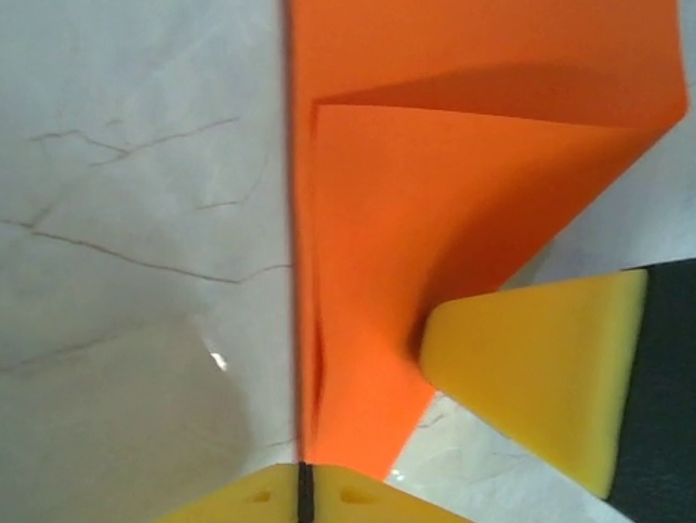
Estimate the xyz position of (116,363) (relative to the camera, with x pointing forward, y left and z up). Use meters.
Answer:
(0.077, 0.032, -0.014)

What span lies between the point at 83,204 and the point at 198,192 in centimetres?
1.6

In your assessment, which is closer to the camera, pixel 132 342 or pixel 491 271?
pixel 132 342

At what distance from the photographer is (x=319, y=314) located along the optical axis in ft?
0.322

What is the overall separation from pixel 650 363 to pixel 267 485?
0.058 metres

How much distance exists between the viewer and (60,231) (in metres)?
0.068

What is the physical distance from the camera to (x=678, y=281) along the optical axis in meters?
0.089

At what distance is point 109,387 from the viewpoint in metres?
0.077

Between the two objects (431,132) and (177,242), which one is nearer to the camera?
(177,242)

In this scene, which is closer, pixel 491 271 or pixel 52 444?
pixel 52 444

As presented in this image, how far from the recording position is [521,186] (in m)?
0.129

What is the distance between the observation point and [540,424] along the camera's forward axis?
0.093 metres

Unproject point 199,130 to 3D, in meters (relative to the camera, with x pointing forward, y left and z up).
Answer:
(0.077, 0.020, 0.018)

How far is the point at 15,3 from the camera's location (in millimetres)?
59

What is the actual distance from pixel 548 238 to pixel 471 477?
0.206 ft

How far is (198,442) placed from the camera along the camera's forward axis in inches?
3.51

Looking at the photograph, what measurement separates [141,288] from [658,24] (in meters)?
0.144
